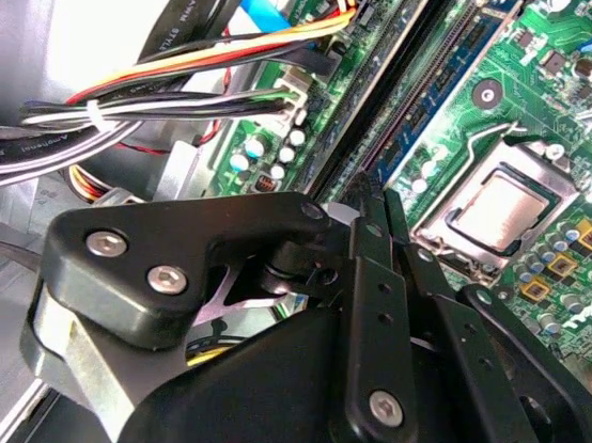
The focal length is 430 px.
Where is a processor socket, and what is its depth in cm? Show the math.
Location: (485, 220)
Endpoints: (447, 263), (542, 159)
Size in pixels = √((542 − 447)² + (263 − 159)²) = 141 px
Actual size ≈ 6.4 cm
Depth = focal length × actual size / size in pixels = 430 × 6.4 / 141 = 19.5 cm
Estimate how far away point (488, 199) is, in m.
0.185
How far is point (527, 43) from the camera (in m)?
0.154
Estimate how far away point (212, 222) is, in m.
0.094
